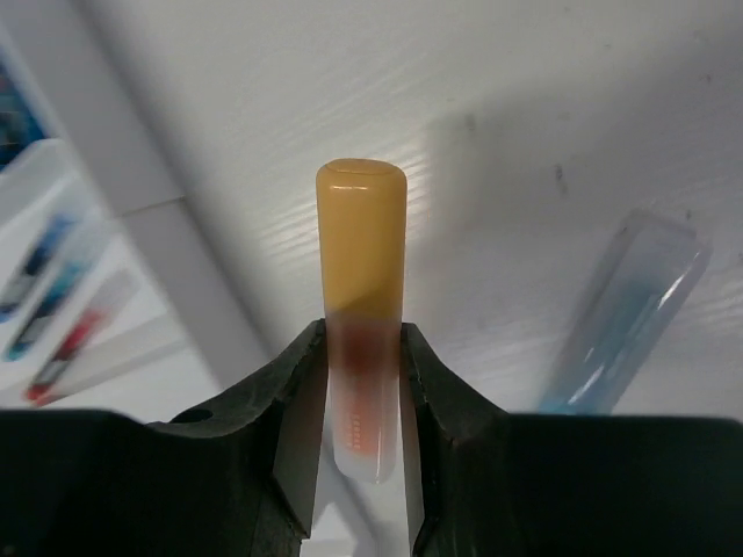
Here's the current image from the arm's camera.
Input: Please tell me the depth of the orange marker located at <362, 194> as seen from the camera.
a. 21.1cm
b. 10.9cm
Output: b
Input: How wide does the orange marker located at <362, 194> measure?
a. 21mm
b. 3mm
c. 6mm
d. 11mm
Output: a
